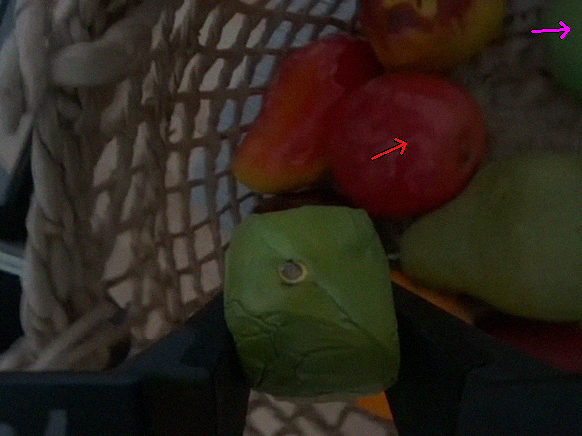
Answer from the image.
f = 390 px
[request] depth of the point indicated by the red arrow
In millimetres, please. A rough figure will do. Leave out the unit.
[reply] 189
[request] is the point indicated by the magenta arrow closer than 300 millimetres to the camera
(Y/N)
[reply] Y
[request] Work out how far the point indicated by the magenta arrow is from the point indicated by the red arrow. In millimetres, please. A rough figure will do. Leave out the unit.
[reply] 83
